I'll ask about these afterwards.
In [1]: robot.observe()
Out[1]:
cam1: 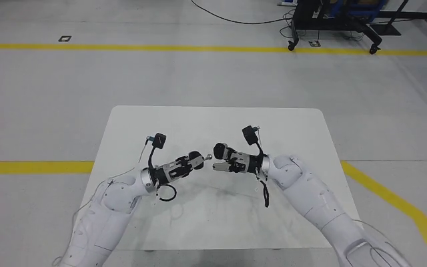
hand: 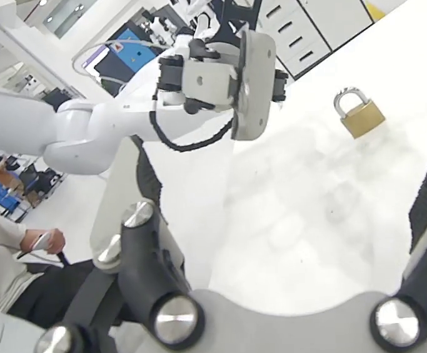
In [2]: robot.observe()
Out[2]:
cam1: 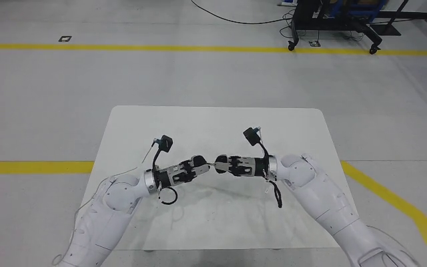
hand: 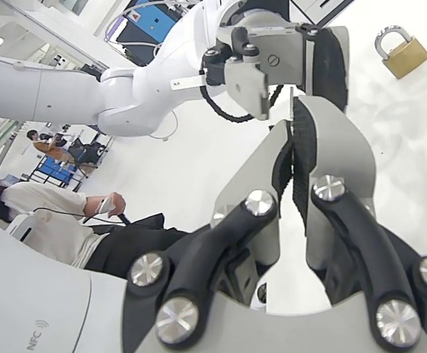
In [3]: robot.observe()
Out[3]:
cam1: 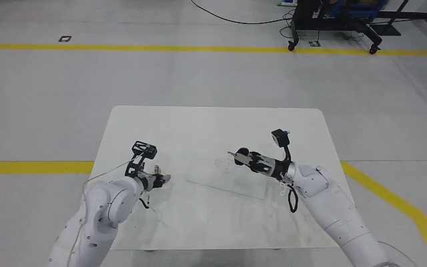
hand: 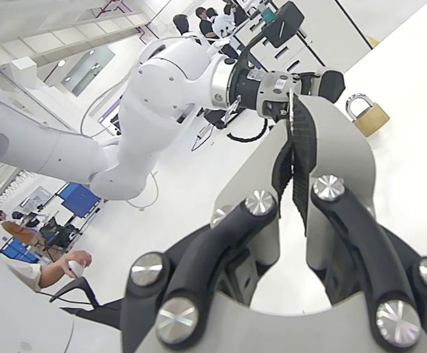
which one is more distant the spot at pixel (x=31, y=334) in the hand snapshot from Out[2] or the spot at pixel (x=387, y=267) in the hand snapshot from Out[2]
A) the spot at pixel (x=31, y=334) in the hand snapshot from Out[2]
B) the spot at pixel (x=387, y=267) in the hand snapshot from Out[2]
A
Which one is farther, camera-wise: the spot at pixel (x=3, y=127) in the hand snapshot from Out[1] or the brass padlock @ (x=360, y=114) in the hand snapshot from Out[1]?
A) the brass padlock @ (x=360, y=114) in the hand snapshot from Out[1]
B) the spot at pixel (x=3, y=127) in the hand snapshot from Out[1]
B
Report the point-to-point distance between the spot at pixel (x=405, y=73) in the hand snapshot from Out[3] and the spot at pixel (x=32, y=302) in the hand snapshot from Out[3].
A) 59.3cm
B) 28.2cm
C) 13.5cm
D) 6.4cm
A
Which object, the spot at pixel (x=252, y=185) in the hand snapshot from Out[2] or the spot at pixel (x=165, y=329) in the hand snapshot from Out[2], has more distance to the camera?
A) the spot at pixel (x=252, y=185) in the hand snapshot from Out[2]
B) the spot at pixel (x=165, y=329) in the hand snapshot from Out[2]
A
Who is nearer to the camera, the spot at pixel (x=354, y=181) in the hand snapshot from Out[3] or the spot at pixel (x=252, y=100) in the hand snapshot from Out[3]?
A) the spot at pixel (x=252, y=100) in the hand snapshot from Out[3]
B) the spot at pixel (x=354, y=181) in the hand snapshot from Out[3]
B
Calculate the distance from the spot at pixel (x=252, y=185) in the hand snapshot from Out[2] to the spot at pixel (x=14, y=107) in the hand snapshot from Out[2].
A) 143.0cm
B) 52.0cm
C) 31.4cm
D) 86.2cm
B
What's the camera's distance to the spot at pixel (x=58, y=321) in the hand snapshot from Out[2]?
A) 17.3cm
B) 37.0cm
B
